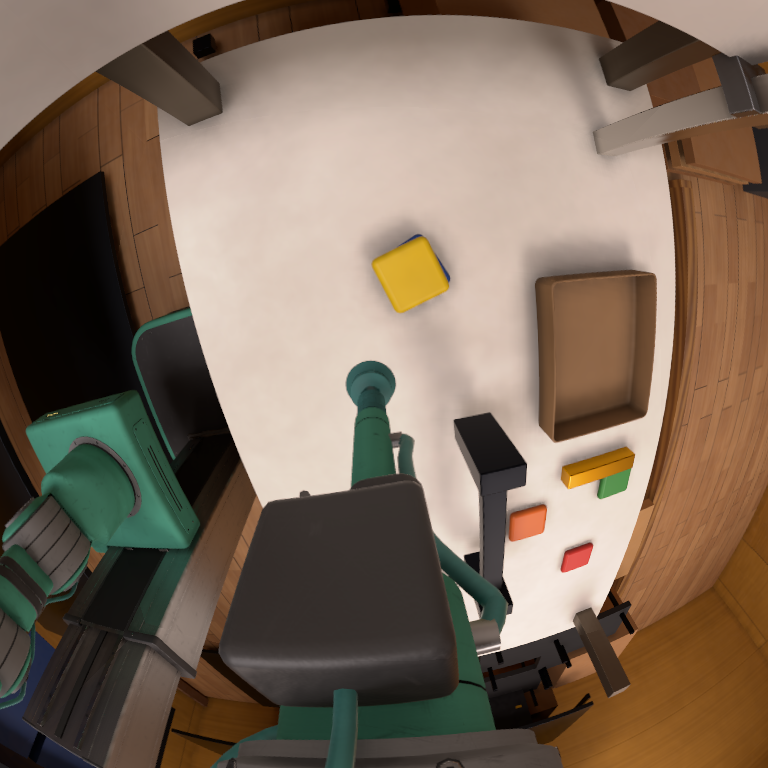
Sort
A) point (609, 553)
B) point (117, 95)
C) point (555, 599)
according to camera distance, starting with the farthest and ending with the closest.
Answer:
point (117, 95) → point (555, 599) → point (609, 553)

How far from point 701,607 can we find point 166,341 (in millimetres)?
5164

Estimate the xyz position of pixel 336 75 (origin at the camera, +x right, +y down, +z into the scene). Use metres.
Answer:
(-0.057, -0.371, 0.308)

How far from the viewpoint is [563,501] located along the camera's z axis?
0.55 m

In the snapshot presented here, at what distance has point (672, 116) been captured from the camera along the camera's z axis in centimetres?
19.8

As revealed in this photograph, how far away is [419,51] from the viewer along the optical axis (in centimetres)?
29.8

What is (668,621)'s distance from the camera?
7.605 ft

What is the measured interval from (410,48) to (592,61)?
0.27 m

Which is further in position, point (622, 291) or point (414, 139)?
point (622, 291)

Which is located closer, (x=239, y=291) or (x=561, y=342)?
(x=239, y=291)

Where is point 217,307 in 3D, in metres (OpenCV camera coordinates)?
(-0.210, -0.096, 0.405)

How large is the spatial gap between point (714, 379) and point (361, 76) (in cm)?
213.6

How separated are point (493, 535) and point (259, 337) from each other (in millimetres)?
382

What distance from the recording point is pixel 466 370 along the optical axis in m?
0.45

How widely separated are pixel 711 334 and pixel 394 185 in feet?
6.16

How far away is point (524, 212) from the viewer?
38.0 centimetres

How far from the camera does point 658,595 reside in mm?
2127

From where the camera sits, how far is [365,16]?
29.63 inches

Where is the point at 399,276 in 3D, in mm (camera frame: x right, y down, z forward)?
(17, -118, 374)

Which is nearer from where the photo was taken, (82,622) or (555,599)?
(82,622)

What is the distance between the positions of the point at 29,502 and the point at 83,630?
0.25 meters

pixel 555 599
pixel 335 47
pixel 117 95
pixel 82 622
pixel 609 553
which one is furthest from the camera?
pixel 117 95

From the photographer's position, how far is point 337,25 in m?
0.28
